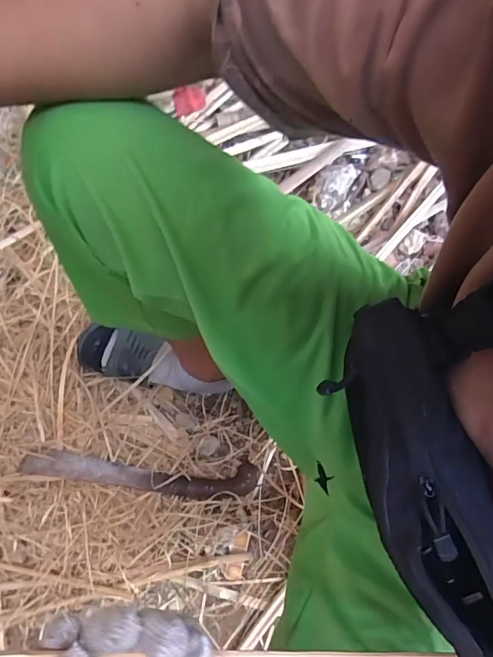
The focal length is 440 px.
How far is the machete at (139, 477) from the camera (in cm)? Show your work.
Opposite edges: (18, 468), (258, 483)
Actual size ≈ 41.3 cm
Size in pixels = √((258 - 18)² + (483 - 468)²) = 240 px
Depth = focal length · actual size / size in pixels = 440 · 41.3 / 240 = 75.7 cm
